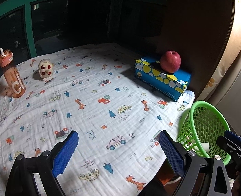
1. Determine whether the basket at <204, 105> is located at a distance greater than 0.2 meters from the camera. Return a boolean.
true
2. How far does the point at <192, 48> lie from the point of view of this shot? Roughly is fine.
0.36 meters
3. What's the range from the camera to the desk at <101, 109>? Roughly is fine.
0.33 meters
4. the depth at the point at <151, 113>? Roughly is fine.
0.33 meters
